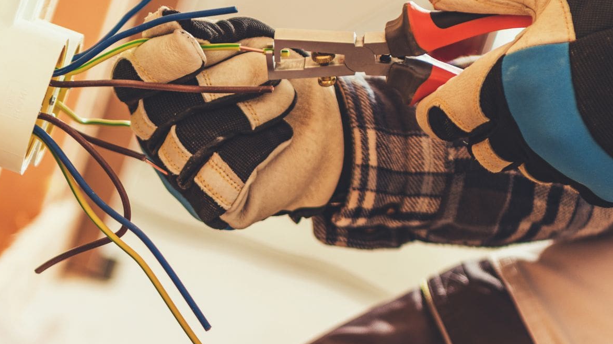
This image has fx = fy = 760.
the work glove seen at (232, 128) breadth:
10.9 cm.
the brown wire seen at (161, 86) est. width:
0.3 cm.
range the electrical wire seen at (118, 241) to the brown wire seen at (161, 86):
8.5 cm.
